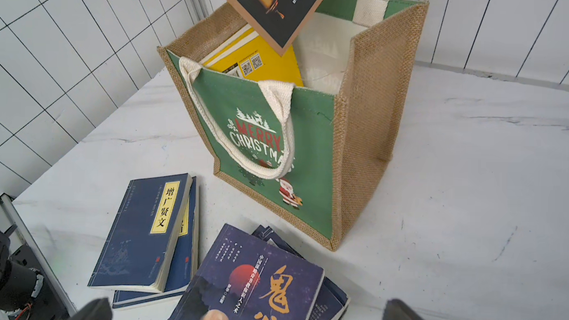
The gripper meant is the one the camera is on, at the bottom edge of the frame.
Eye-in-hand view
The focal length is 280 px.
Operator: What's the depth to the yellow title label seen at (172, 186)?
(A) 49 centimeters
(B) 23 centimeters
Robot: (A)
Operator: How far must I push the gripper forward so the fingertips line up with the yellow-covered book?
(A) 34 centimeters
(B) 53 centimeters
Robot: (A)
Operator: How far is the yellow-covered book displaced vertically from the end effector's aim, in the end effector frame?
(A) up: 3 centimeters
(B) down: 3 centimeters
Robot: (A)
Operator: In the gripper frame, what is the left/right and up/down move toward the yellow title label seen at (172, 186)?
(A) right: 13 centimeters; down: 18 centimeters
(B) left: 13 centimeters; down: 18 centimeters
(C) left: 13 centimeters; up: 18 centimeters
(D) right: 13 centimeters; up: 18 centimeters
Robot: (B)
